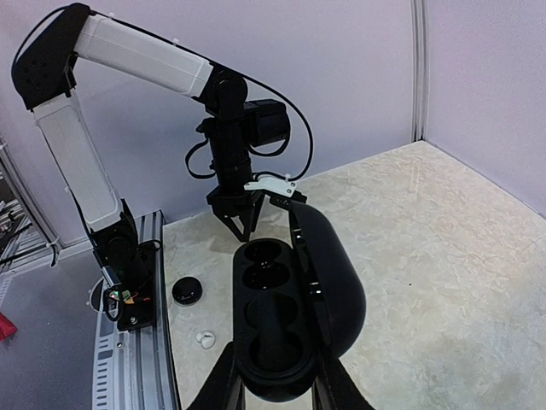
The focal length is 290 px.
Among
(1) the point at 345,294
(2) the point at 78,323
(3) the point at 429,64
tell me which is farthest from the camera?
(3) the point at 429,64

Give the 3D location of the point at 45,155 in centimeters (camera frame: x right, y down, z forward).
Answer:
(-48.8, -10.4, 48.3)

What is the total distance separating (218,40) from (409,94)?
1.671ft

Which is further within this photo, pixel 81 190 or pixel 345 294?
pixel 81 190

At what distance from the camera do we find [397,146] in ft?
2.536

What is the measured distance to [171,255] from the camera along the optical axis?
0.519 m

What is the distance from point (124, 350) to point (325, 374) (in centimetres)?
41.4

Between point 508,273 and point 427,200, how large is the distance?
0.731 feet

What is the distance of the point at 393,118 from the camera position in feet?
2.348

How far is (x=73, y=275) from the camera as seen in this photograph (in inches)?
19.98

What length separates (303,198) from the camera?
0.447 m

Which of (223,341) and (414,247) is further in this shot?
(414,247)

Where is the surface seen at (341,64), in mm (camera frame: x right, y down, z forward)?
(152, -314, 595)

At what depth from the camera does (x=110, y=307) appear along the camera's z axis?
0.428 metres

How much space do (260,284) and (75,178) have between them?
34.0 centimetres

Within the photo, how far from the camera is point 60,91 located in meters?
0.260

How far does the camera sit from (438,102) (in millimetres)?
640

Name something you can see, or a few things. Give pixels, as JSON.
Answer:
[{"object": "charging case", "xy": [273, 282]}]
